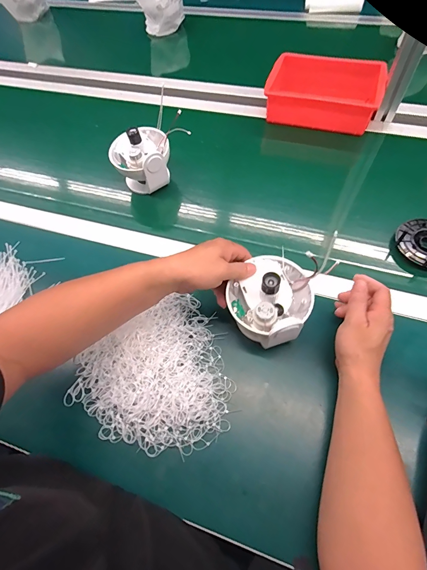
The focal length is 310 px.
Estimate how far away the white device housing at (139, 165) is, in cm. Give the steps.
Endpoints: (141, 126), (141, 194)
True size ≈ 13.7 cm
Size in the image = 194 − 126 = 68 px
Distance = focal length × true size / size in the image = 310 × 13.7 / 68 = 62.5 cm
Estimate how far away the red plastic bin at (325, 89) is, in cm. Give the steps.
Endpoints: (263, 88), (382, 99)
True size ≈ 27.3 cm
Size in the image = √((382 − 263)² + (99 − 88)²) = 120 px
Distance = focal length × true size / size in the image = 310 × 27.3 / 120 = 70.5 cm
